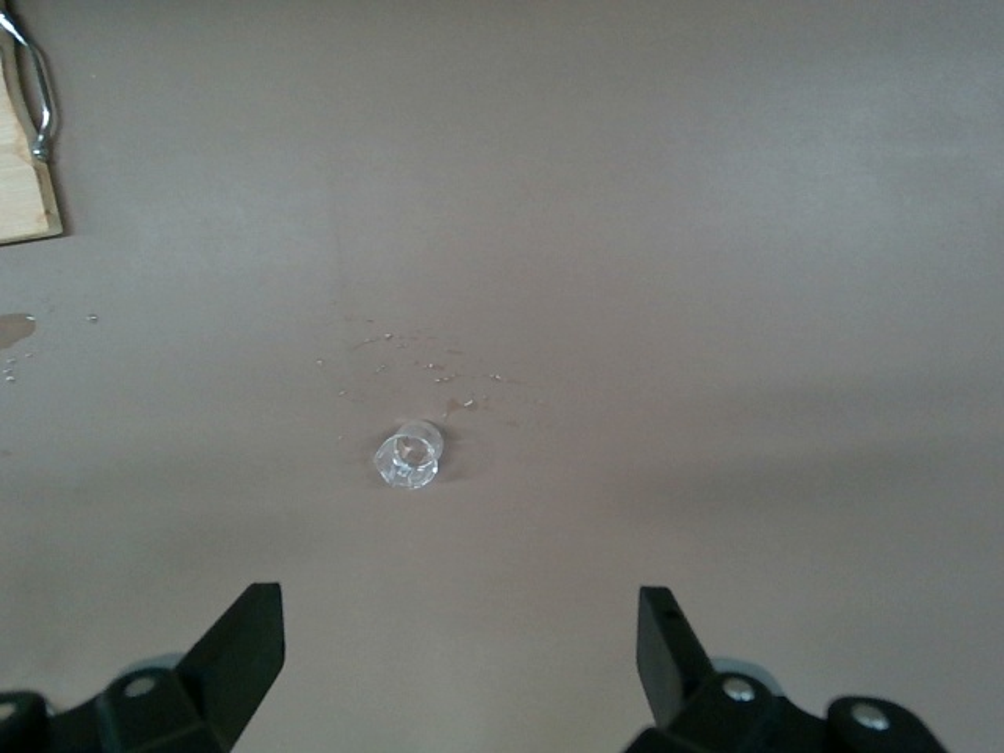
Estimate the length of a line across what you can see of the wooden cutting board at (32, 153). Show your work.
Actual size ≈ 16.7 cm
Endpoints: (32, 36), (32, 239)
Apparent size = 239 − 36 = 203 px
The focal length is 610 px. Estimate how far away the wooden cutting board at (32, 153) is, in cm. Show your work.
Distance from the camera = focal length × actual size / apparent size = 610 × 16.7 / 203 = 50.2 cm
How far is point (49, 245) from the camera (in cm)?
53.2
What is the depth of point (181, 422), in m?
0.555
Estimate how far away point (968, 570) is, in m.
0.559
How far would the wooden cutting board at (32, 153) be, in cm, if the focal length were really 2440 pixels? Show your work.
Distance from the camera = focal length × actual size / apparent size = 2440 × 16.7 / 203 = 200.7 cm
